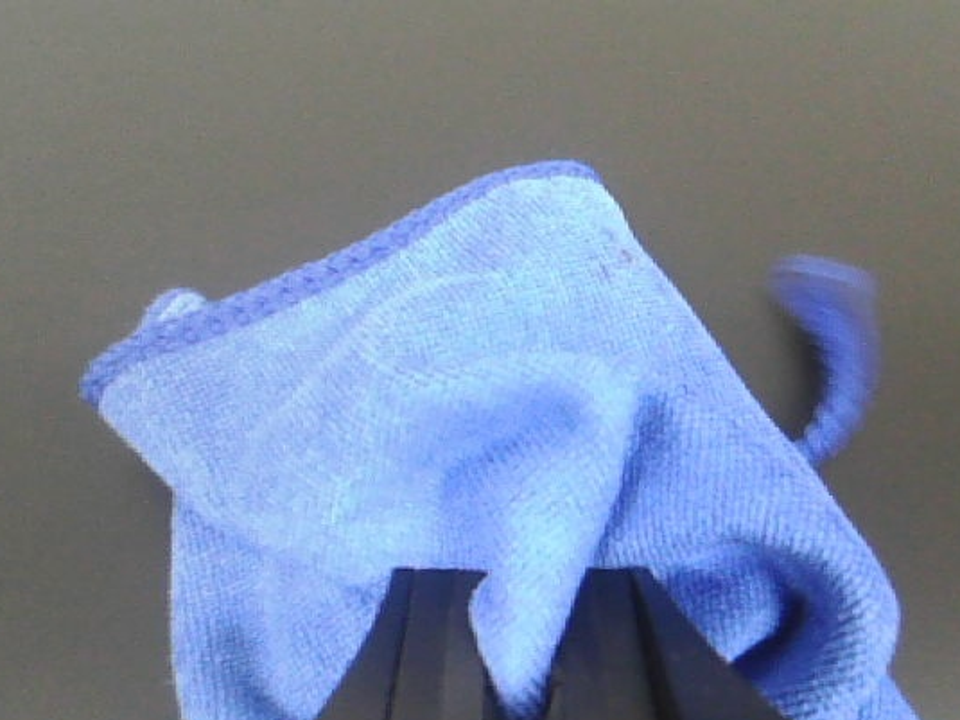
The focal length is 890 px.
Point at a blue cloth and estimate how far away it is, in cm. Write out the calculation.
Location: (488, 465)
Edges: (173, 543), (815, 467)
Size in the image = √((815 − 173)² + (543 − 467)²) = 646 px
Actual size ≈ 10.5 cm
Depth = focal length × actual size ÷ size in the image = 890 × 10.5 ÷ 646 = 14.5 cm
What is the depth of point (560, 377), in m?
0.141
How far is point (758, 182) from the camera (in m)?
0.190
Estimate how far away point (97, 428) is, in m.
0.165
